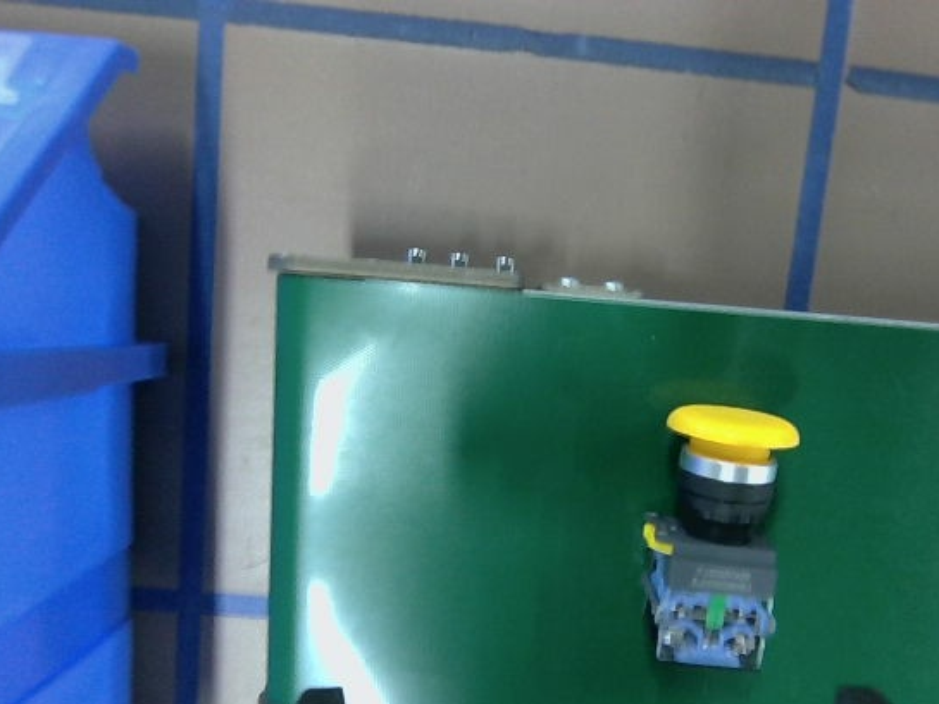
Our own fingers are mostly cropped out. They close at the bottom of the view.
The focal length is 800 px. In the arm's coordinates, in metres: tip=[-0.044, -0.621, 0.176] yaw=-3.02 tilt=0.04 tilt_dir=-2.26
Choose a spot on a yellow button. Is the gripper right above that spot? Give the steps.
Yellow button: at (731, 434)
Where the gripper would land: (564, 558)
Offset right in the image ≈ 0.052 m
Offset up in the image ≈ 0.043 m
Image right, in the arm's axes = (cos(yaw), sin(yaw)) = (cos(-3.02), sin(-3.02)) = (-0.993, -0.121)
Image up, in the arm's axes = (-sin(yaw), cos(yaw)) = (0.121, -0.993)
Move = offset right * image right + offset up * image up = 0.052 * (-0.993, -0.121) + 0.043 * (0.121, -0.993) = (-0.046, -0.049) m
Target = tip + move = (-0.044, -0.621) + (-0.046, -0.049) = (-0.090, -0.670) m
Distance to move = sqrt((-0.046)^2 + (-0.049)^2) = 0.067 m
Lined up (within 0.02 m)? 0.067 >= 0.02, so no
